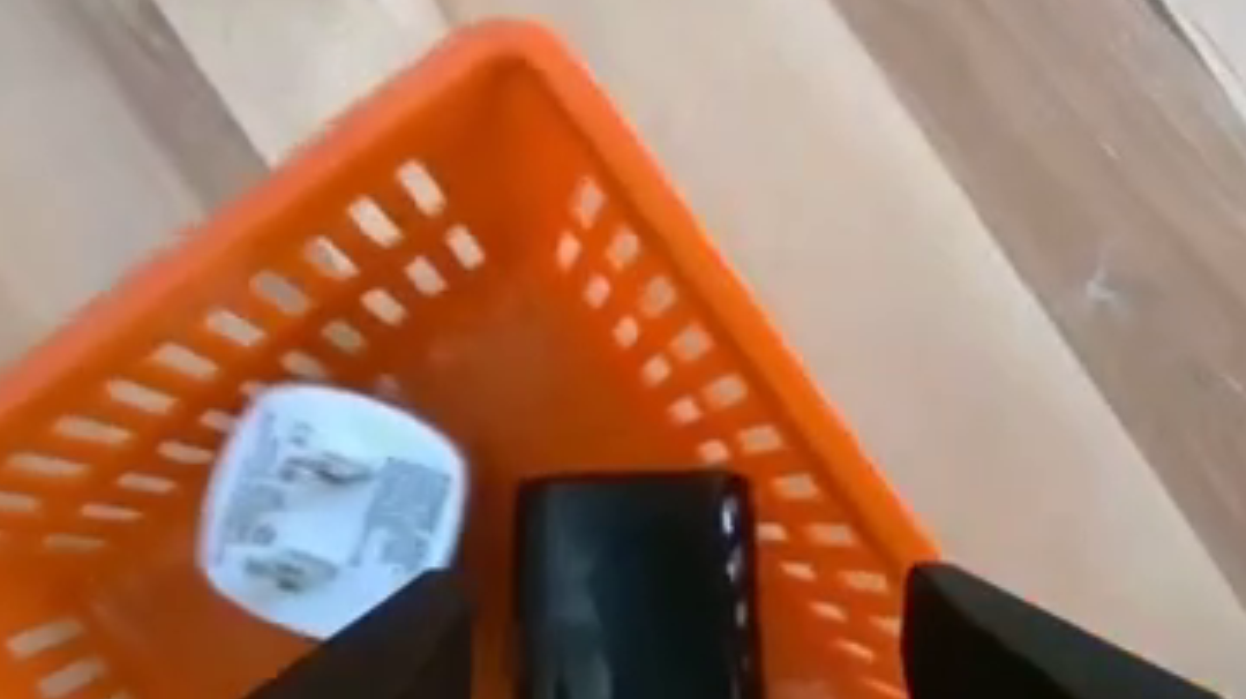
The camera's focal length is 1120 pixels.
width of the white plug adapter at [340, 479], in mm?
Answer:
The white plug adapter at [340, 479]: about 32mm.
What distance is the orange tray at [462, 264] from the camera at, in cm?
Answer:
About 16.3cm from the camera.
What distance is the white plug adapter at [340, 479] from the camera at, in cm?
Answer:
Maybe 14.0cm.
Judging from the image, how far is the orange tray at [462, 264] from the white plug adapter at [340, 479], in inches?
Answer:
That's roughly 1.6in.
